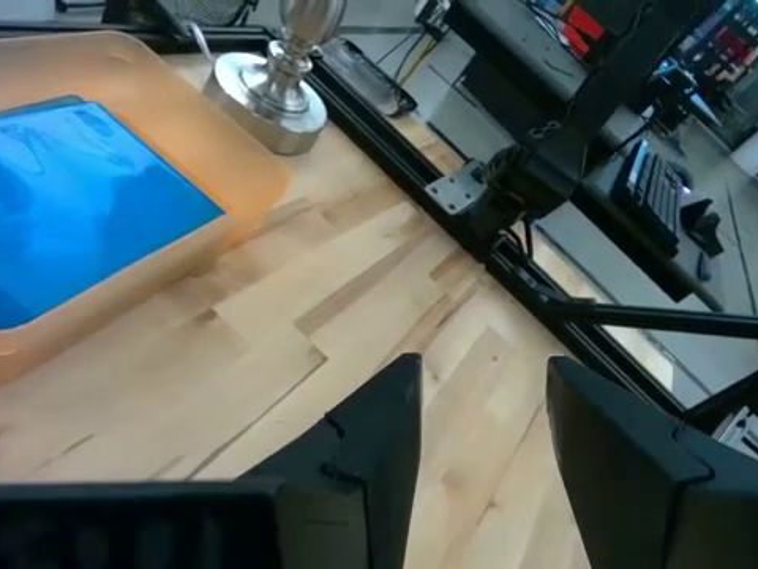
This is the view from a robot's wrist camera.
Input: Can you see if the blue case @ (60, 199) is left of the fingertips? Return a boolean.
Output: true
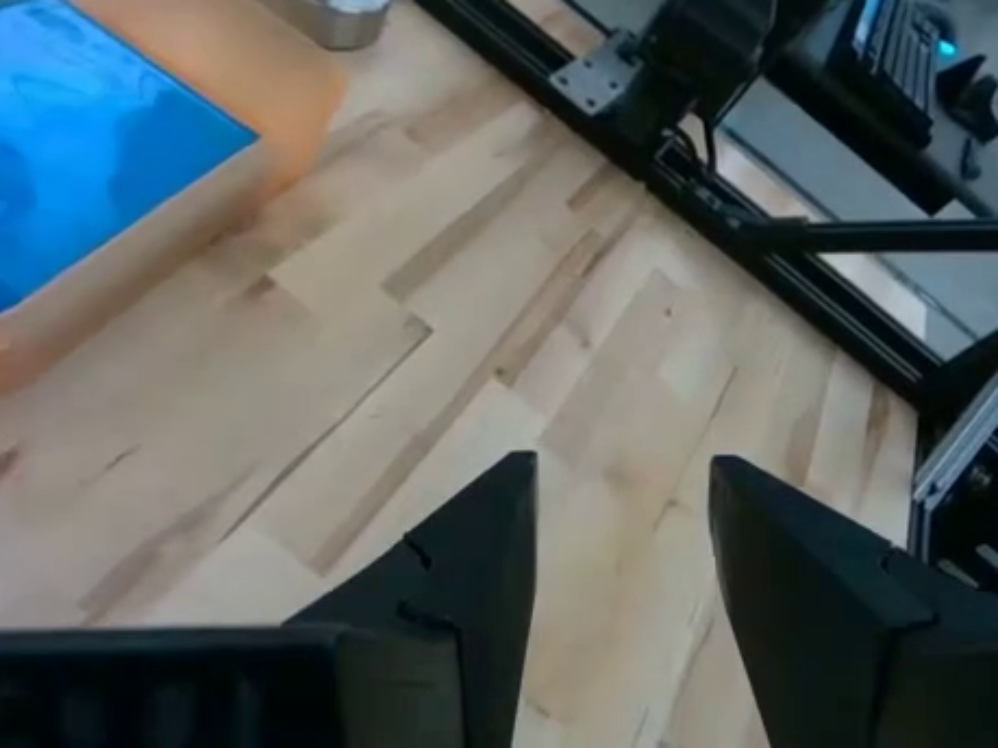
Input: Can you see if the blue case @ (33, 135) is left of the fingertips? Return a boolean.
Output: true
